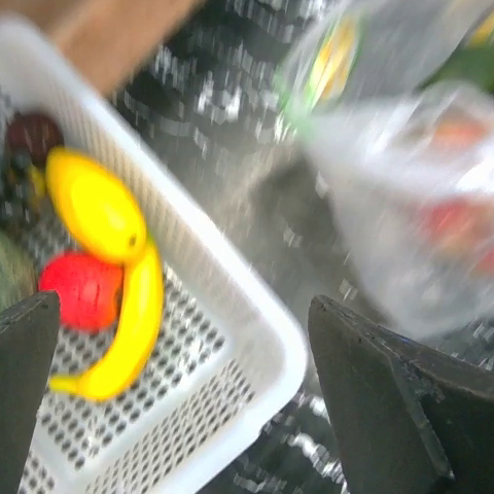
> Rejecting the object shown higher in the frame, which of the banana or the yellow fruit at (x=95, y=205) would be chosen?
the banana
> Stitching this image onto the right end of a panorama, would the banana sit nearer the stitch line than the far edge?
yes
> From the camera's view, if the gripper moved a little leftward, would the space between it and the banana get larger or smaller?
smaller
> Should a stitched panorama frame go on the left or right edge to reveal more space on the red fruit at (x=81, y=289)'s side of the gripper?
left
